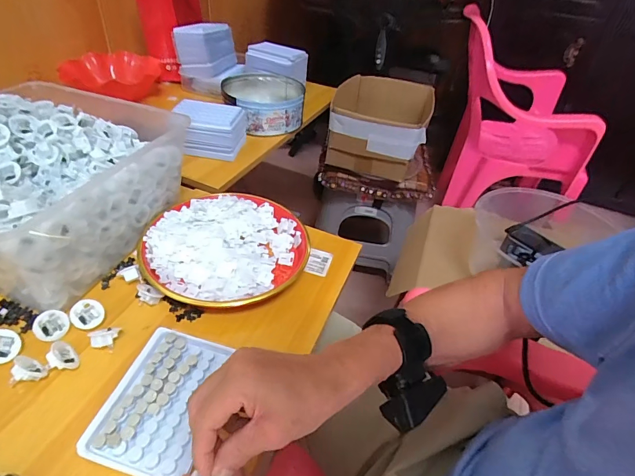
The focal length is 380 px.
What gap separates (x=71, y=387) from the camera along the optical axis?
0.35 meters

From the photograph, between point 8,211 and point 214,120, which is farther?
point 214,120

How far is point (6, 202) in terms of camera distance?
36.8cm

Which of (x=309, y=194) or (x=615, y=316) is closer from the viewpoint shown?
(x=615, y=316)

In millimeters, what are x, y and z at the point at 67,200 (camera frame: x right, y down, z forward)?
(-250, -37, 365)

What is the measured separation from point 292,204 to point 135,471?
107.4 cm

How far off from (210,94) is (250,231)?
0.50 meters

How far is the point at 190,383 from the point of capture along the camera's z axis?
361 millimetres

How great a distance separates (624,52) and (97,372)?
1.33m

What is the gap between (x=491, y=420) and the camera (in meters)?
0.40

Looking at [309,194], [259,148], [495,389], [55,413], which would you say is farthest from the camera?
[309,194]

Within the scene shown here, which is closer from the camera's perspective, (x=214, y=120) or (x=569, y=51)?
(x=214, y=120)

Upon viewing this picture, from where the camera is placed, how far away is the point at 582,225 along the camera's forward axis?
950 millimetres

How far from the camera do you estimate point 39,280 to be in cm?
36.3

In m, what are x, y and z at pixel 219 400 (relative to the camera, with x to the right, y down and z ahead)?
(-0.071, 0.117, 0.270)

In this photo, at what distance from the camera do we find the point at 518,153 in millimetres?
1188

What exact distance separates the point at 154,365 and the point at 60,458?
4.00 inches

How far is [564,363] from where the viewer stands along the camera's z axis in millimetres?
431

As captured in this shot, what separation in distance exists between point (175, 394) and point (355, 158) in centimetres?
68.1

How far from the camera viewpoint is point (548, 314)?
0.34m

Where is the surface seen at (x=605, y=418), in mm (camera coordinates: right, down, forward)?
(193, 122, 268)

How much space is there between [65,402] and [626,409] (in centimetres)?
44.8

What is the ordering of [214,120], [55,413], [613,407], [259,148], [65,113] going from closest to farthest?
[613,407]
[55,413]
[65,113]
[214,120]
[259,148]
